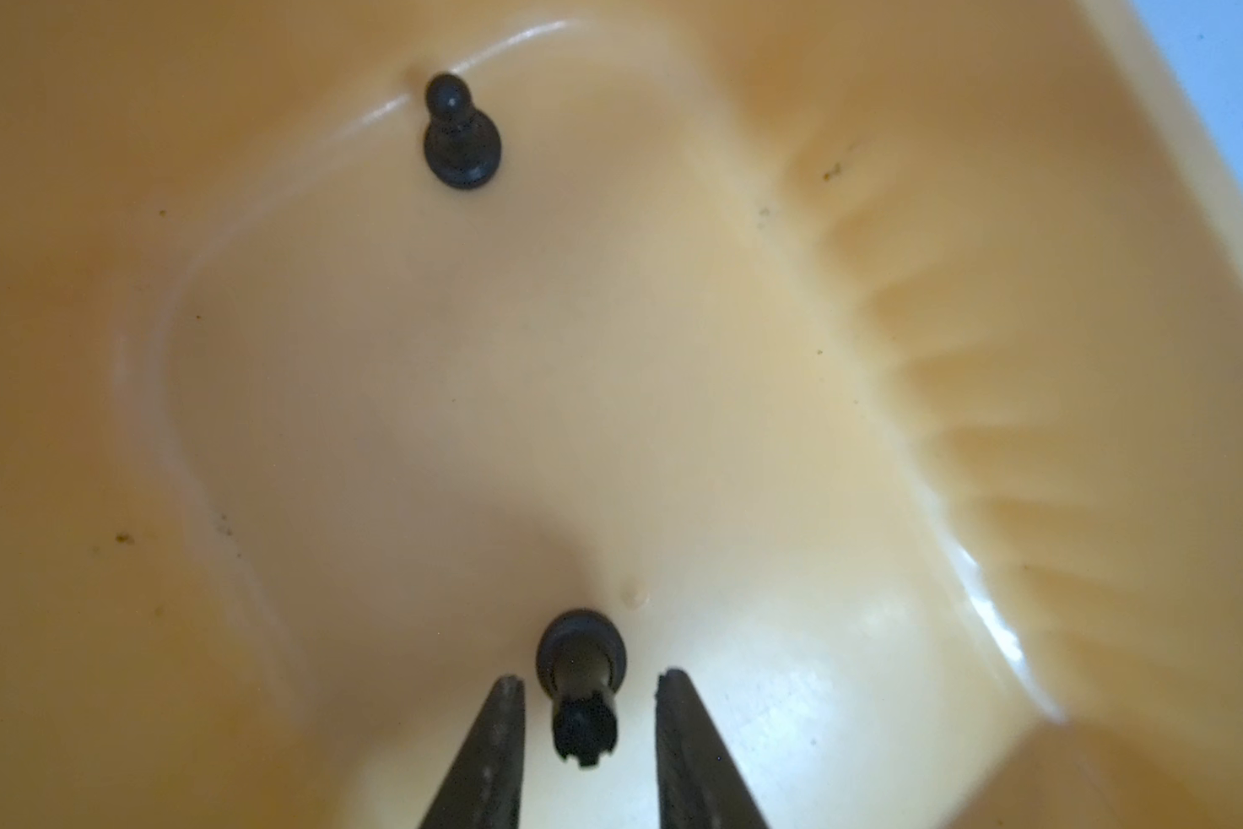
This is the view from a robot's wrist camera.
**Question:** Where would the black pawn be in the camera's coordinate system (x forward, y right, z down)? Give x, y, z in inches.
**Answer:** (4.4, -1.0, -1.8)

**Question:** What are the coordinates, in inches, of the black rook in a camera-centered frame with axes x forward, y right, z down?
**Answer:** (3.6, -0.1, 1.9)

